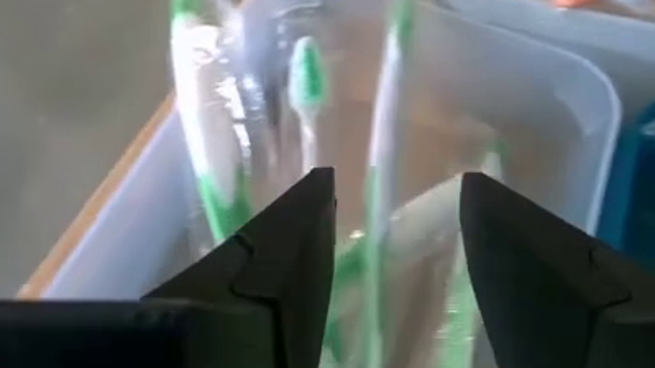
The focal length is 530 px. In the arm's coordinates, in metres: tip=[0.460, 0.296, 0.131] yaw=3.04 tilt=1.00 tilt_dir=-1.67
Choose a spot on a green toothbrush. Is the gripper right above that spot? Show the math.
Green toothbrush: at (389, 107)
Where the gripper would land: (387, 299)
Gap right in the picture ≈ 0.001 m
Gap up in the picture ≈ 0.054 m
Picture right, in the arm's axes = (cos(yaw), sin(yaw)) = (cos(3.04), sin(3.04)) = (-0.995, 0.101)
Picture up, in the arm's axes = (-sin(yaw), cos(yaw)) = (-0.101, -0.995)
Move = gap right * picture right + gap up * picture up = 0.001 * (-0.995, 0.101) + 0.054 * (-0.101, -0.995) = (-0.006, -0.054) m
Target = tip + move = (0.460, 0.296) + (-0.006, -0.054) = (0.454, 0.242) m
Length of the move = sqrt((-0.006)^2 + (-0.054)^2) = 0.054 m
Lined up (within 0.02 m)? 0.054 >= 0.02, so no
